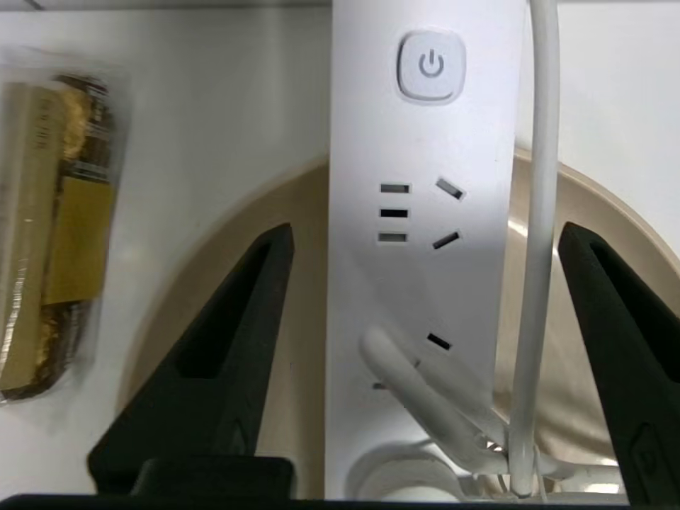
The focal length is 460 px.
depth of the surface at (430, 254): 0.129 metres
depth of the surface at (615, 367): 0.091 metres
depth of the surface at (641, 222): 0.163 metres
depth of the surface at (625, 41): 0.199 metres
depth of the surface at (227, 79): 0.198 metres
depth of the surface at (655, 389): 0.076 metres
